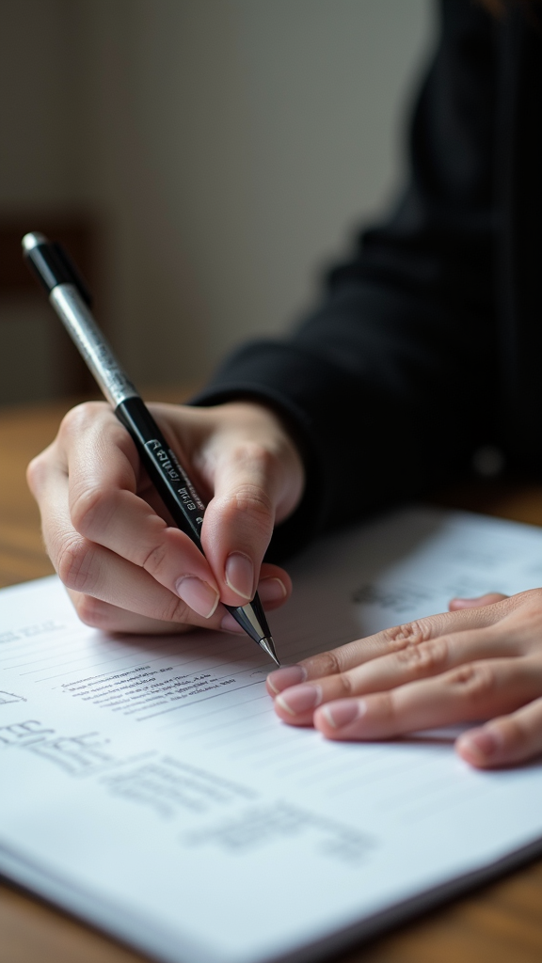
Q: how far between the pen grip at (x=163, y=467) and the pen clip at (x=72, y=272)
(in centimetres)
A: 9.0 cm
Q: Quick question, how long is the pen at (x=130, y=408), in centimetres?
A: 13.9 cm
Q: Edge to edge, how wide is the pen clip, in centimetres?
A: 0.4 cm
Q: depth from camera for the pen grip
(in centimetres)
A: 39.9 cm
